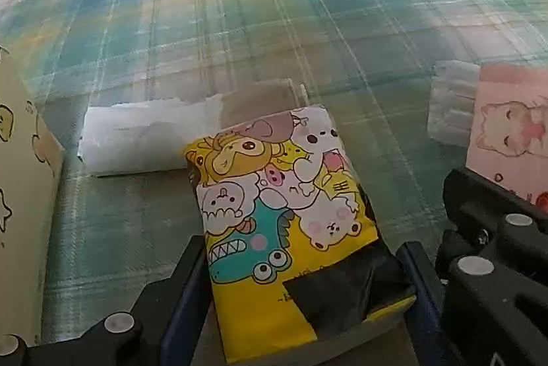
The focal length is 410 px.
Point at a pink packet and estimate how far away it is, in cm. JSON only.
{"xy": [523, 121], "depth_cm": 13.3}
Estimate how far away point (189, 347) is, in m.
0.081
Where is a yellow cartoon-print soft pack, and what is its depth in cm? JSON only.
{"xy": [277, 192], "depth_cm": 11.3}
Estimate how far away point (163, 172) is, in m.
0.156
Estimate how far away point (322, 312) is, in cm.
9.1
